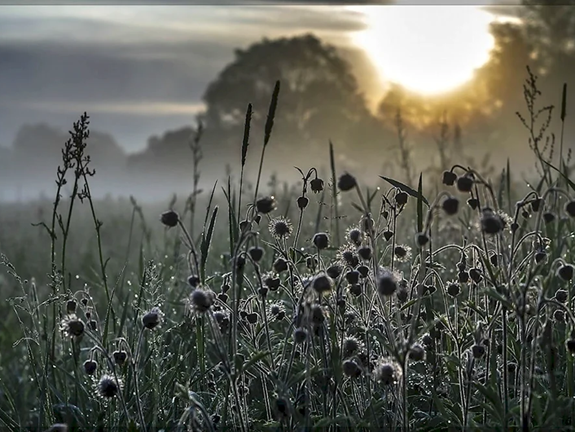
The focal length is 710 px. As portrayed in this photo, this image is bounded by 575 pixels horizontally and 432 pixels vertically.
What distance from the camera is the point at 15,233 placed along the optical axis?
9574 millimetres

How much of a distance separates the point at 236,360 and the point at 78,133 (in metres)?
1.18

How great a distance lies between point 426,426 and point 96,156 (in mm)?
22577

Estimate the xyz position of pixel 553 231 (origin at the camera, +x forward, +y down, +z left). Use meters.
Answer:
(3.17, 0.07, -1.19)

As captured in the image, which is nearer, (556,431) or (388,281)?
(388,281)

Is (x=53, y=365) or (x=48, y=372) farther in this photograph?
(x=48, y=372)

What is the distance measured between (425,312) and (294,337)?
938 millimetres

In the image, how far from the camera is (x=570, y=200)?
69.7 inches

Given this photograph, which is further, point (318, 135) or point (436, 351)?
point (318, 135)

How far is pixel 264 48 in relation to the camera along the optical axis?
28298 millimetres

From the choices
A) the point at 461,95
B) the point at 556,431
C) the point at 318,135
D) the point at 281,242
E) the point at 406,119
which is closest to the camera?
the point at 556,431

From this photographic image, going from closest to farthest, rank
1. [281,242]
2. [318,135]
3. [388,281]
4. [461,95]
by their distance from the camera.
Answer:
[388,281], [281,242], [461,95], [318,135]

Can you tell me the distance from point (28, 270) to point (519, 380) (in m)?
4.77

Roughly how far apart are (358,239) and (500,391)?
73cm

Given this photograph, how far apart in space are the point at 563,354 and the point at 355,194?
4.83m

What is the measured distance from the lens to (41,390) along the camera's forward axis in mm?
2380

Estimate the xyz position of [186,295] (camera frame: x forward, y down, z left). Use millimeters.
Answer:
(3522, 393, 502)

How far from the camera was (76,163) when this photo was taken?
8.44ft

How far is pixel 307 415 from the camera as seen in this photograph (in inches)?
73.0

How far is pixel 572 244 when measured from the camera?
3.27m

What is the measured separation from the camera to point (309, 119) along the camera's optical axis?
27.4m

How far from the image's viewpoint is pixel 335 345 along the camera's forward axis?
1.81 m

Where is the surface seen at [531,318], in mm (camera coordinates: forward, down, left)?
(2048, 296, -705)
